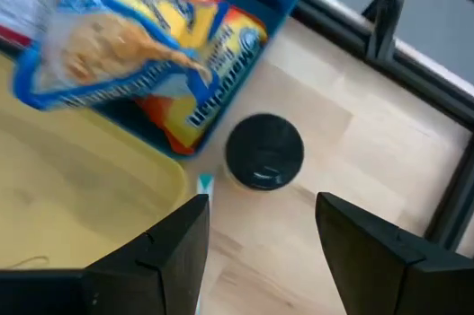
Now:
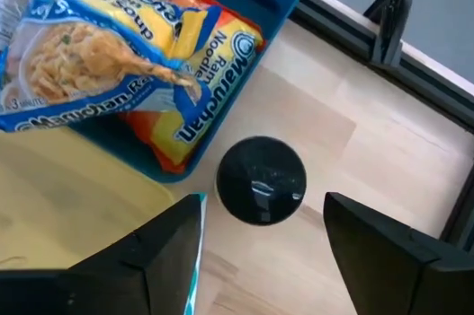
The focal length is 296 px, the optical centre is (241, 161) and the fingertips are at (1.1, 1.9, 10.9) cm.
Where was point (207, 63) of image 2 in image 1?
[216, 55]
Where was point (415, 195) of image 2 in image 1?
[407, 182]
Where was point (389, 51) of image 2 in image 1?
[383, 47]
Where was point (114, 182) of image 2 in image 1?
[130, 164]
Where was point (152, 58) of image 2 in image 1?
[170, 46]
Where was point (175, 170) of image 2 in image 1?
[186, 153]
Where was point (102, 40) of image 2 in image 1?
[128, 29]
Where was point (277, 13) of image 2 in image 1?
[279, 11]
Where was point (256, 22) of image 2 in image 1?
[260, 19]
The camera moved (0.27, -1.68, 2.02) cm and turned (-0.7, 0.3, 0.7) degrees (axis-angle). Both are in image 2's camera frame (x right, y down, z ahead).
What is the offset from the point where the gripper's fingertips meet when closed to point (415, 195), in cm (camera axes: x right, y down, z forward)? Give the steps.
Same point in image 1: (407, 182)
Lens distortion: small
Corrected for the turn = (407, 182) rotated by (0.7, -0.3, -0.7) degrees = (405, 176)
Shift in y = 176 - 195 = -19 px
Pixels from centre = 176 - 161 = 15 px
Depth = (focal length × move down - pixels from centre × move ahead) / shift = (296 × (-1.68) - 15 × 2.02) / (-19) = (-497.28 - 30.3) / (-19) = -527.58 / (-19) = 27.8 cm
Right of the camera ≈ 16.6 cm
Down from the camera ≈ 3.2 cm
From the fingertips = (right, down, depth) - fingertips = (16.6, 3.2, 27.8) - (1.1, 1.9, 10.9) = (15.5, 1.3, 16.9) cm
If I closed now, would that point be between the fingertips? no
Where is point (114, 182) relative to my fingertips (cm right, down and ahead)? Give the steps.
Same point in image 1: (130, 164)
Lens distortion: small
Corrected for the turn = (130, 164) rotated by (0.7, -0.3, -0.7) degrees = (128, 162)
Shift in y = 162 - 182 = -20 px
Pixels from centre = 162 - 161 = 1 px
Depth = (focal length × move down - pixels from centre × move ahead) / shift = (296 × (-1.68) - 1 × 2.02) / (-20) = (-497.28 - 2.02) / (-20) = -499.3 / (-20) = 25.0 cm
Right of the camera = (x - centre x) × depth / focal length = (114 - 241) × 25.0 / 296 = -10.7 cm
Down from the camera = (y - centre y) × depth / focal length = (182 - 161) × 25.0 / 296 = 1.8 cm
From the fingertips = (right, down, depth) - fingertips = (-10.7, 1.8, 25.0) - (1.1, 1.9, 10.9) = (-11.8, -0.1, 14.1) cm
If I closed now, would that point be between the fingertips? no
